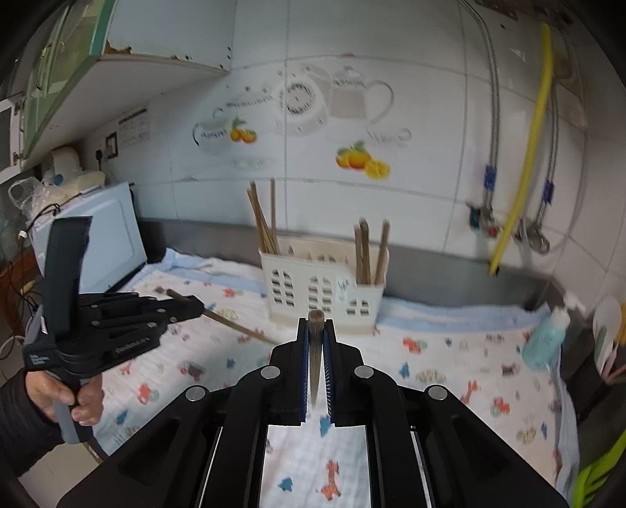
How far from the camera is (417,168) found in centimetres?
37.6

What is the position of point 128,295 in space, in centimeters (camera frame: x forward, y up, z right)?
(18.9, -3.0, -18.5)

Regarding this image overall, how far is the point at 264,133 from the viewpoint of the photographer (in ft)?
1.367

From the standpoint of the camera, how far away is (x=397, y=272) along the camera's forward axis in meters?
0.461

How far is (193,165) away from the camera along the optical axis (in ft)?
1.607

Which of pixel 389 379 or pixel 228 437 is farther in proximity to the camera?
pixel 389 379

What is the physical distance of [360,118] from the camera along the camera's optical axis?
0.359 metres

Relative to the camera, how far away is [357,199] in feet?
1.435

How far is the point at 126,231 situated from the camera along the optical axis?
19.66 inches

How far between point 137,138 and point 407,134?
0.695 metres

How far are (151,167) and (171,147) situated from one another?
0.348 ft

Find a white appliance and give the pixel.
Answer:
[101, 242]

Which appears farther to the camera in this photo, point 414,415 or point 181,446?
point 414,415

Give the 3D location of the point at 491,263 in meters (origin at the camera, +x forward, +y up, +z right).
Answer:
(0.395, 0.004, 0.369)

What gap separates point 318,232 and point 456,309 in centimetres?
34.5

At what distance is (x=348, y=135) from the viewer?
0.382 m

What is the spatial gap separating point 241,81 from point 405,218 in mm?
433
